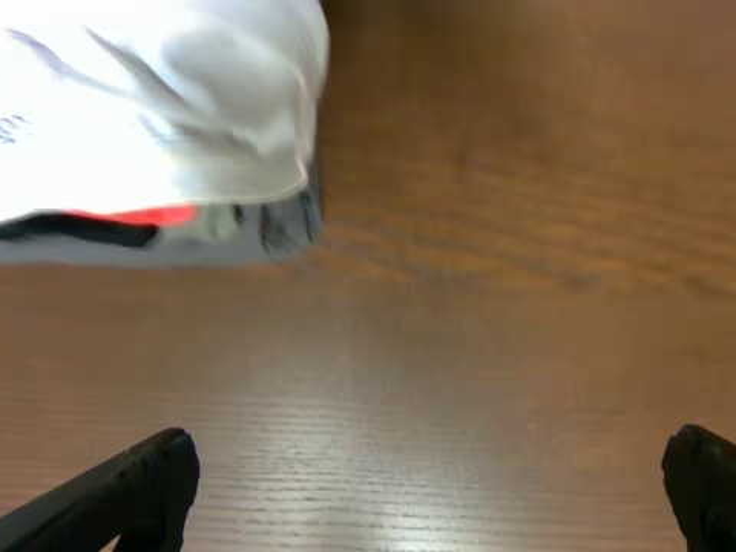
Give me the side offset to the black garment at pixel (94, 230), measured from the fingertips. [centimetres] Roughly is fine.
Left 14 cm.
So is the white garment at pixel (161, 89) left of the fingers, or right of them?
Left.
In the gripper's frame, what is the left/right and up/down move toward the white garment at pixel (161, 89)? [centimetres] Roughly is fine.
Left 9 cm and up 6 cm.
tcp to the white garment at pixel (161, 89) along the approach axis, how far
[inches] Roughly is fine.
4 in.
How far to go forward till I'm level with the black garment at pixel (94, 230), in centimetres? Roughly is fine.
12 cm.
